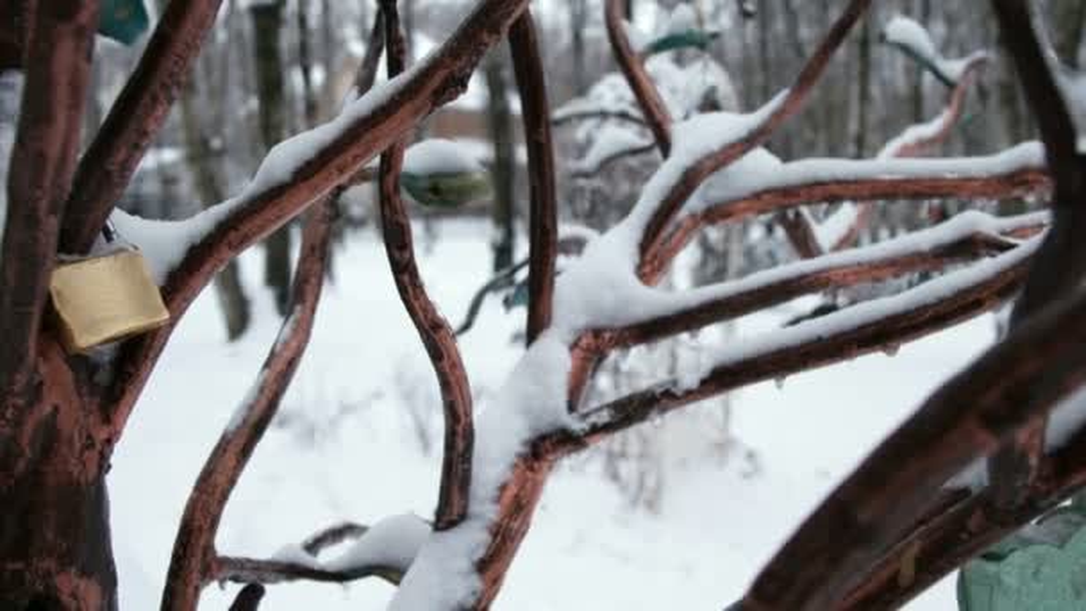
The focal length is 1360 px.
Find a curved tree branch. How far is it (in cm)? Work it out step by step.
Pixel: (811, 349)
Opposite edges: (536, 449), (1033, 249)
Span in the image = √((1033 - 536)² + (449 - 249)²) = 536 px
Real span ≈ 30.3 cm
Distance = focal length · real span / span in the image = 1360 · 30.3 / 536 = 76.9 cm
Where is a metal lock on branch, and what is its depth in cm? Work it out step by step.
Pixel: (106, 297)
Opposite edges: (56, 313), (154, 283)
Span in the image = √((154 - 56)² + (313 - 283)²) = 102 px
Real span ≈ 5.0 cm
Distance = focal length · real span / span in the image = 1360 · 5.0 / 102 = 66.7 cm
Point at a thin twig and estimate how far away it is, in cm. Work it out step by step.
Pixel: (813, 281)
Opposite edges: (584, 342), (1042, 220)
Span in the image = √((1042 - 584)² + (342 - 220)²) = 474 px
Real span ≈ 29.9 cm
Distance = focal length · real span / span in the image = 1360 · 29.9 / 474 = 85.8 cm
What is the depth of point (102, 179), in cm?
67.0
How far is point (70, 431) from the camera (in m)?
0.686
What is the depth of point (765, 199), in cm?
100.8
